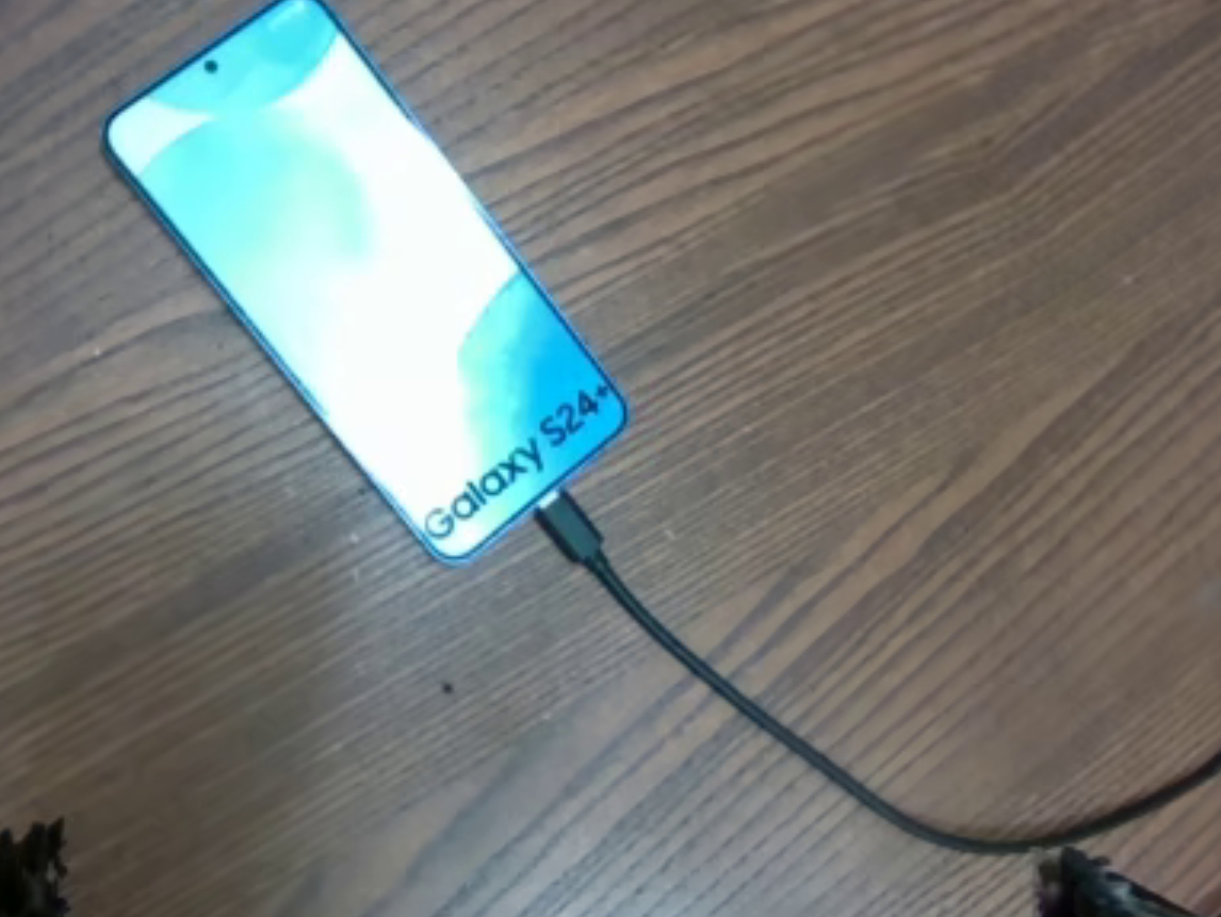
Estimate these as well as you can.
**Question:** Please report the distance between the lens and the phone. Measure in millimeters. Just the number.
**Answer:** 293

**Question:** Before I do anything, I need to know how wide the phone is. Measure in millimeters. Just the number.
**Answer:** 76

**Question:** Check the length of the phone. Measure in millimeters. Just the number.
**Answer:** 158

